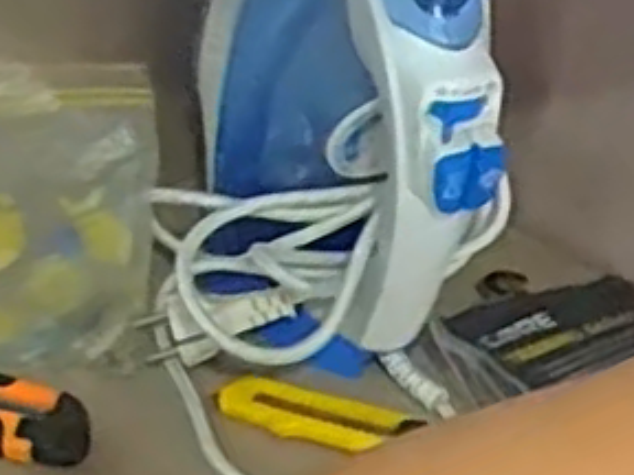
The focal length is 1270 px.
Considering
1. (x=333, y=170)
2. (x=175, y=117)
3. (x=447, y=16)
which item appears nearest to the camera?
(x=447, y=16)

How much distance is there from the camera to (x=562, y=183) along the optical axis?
71.5 centimetres

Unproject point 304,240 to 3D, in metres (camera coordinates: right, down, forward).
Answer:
(-0.006, 0.002, 0.594)

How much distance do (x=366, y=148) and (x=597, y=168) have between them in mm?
181

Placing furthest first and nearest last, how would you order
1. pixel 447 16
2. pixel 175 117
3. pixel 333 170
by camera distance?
pixel 175 117
pixel 333 170
pixel 447 16

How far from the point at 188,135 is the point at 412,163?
0.602 ft

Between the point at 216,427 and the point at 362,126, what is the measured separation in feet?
0.523

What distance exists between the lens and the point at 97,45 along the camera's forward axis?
23.21 inches

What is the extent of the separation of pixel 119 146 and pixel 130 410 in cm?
12.4

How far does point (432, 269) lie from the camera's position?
56.2 cm

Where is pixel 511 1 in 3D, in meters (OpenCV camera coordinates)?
(0.097, -0.118, 0.632)

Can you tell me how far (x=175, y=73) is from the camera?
631 millimetres

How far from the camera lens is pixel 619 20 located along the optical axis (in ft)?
2.010

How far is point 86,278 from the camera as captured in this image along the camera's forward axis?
615 millimetres

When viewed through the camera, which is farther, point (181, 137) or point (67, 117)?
point (181, 137)

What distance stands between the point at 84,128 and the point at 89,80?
2.3 centimetres

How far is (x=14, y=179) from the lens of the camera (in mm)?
591

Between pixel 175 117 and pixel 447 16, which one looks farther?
pixel 175 117

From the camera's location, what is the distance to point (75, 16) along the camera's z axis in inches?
22.76

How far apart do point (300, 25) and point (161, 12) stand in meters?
0.086

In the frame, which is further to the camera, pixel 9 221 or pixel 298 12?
pixel 9 221

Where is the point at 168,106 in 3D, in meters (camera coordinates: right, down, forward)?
(-0.076, -0.067, 0.648)

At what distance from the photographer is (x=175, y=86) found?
2.088ft
